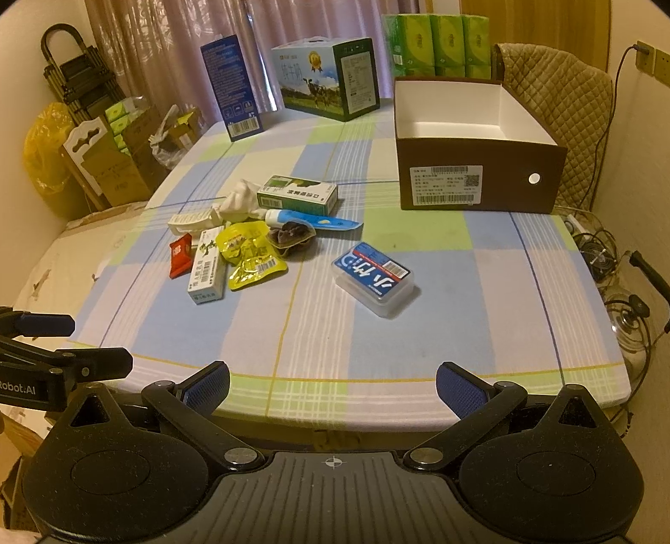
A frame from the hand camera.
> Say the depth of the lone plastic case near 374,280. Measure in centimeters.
33.3 centimeters
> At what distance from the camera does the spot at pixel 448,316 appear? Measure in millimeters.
324 millimeters
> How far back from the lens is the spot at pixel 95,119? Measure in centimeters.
120.0 centimeters
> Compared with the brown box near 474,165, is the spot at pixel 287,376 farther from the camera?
no
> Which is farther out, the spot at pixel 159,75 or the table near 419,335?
the spot at pixel 159,75
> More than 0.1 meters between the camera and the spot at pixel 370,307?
yes
